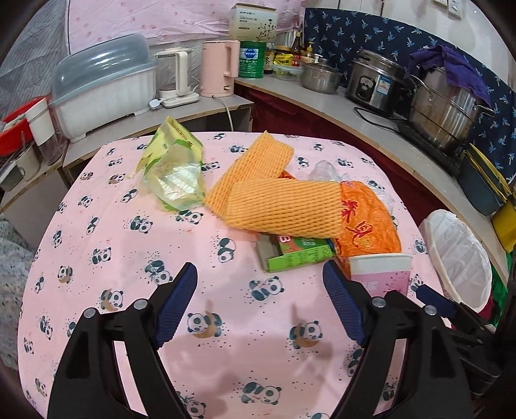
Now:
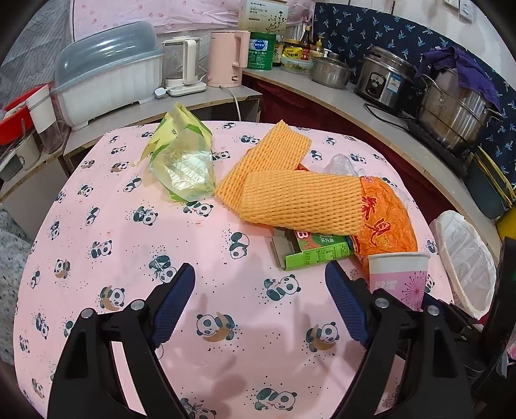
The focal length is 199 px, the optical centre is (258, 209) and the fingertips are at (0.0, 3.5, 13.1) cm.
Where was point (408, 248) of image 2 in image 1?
[391, 249]
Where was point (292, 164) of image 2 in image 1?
[275, 172]
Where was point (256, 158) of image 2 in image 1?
[241, 168]
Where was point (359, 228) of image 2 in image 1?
[340, 231]
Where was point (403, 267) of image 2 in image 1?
[384, 268]
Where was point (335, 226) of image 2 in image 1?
[316, 230]
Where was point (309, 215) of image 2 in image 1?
[290, 220]
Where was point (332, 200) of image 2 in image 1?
[312, 206]
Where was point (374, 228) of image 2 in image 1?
[355, 230]
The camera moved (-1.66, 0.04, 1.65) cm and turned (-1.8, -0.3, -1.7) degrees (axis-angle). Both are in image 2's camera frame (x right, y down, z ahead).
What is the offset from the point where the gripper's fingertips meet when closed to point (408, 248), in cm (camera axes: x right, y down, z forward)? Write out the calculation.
Same point in image 1: (391, 249)
Lens distortion: too large to triangulate
Depth ≈ 18.5 cm
Right of the camera ≈ 18.0 cm
Down from the camera ≈ 4.7 cm
From the fingertips = (right, down, depth) − fingertips = (18.0, 4.7, 18.5) − (0.0, 3.5, 13.1) = (18.0, 1.2, 5.4) cm
If I closed now, would that point be between the fingertips? no
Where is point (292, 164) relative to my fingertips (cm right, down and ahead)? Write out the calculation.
Same point in image 1: (275, 172)
Lens distortion: small
Corrected for the turn = (275, 172) rotated by (1.8, 0.3, 1.7) degrees = (277, 166)
Disparity in x = 277 − 292 = -15 px
Pixels from centre = 277 − 258 = 19 px
Depth = (focal length × move right − pixels from centre × move ahead) ÷ disparity = (199 × (-1.66) − 19 × 1.65) ÷ (-15) = (-330.34 − 31.35) ÷ (-15) = -361.69 ÷ (-15) = 24.1 cm
Right of the camera ≈ 4.1 cm
Down from the camera ≈ -5.6 cm
From the fingertips = (right, down, depth) − fingertips = (4.1, -5.6, 24.1) − (0.0, 3.5, 13.1) = (4.1, -9.1, 11.0) cm
If I closed now, would that point be between the fingertips? no
